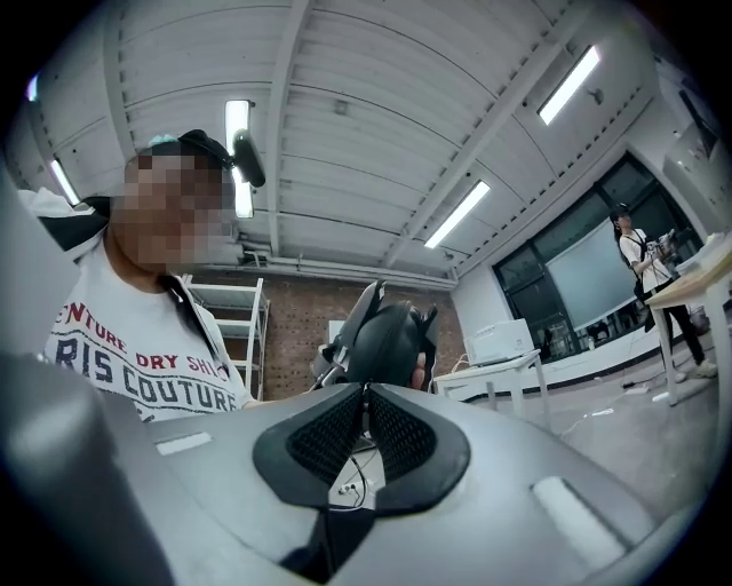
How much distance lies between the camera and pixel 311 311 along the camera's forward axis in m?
2.592

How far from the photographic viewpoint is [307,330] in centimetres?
244.2

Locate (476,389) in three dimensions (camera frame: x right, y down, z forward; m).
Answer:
(1.786, 1.543, 2.367)

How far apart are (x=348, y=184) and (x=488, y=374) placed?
231.7cm

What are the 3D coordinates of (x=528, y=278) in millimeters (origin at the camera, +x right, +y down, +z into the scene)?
(2870, -302, 2417)

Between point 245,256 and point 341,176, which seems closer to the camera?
point 341,176

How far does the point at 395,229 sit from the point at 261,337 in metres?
2.505

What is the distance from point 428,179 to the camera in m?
1.897

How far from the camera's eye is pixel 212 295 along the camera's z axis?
1796 mm

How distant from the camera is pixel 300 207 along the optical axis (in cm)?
210.6

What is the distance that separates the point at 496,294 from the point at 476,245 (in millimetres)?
1024

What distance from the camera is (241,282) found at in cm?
239.6

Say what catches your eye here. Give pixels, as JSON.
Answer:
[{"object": "case", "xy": [389, 342]}]

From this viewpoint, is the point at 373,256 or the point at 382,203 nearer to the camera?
the point at 382,203

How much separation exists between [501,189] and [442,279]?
2.011 meters

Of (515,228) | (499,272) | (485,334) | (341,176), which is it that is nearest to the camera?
(485,334)

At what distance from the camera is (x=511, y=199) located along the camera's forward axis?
199.1 centimetres

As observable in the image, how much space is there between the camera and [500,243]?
263.6 cm
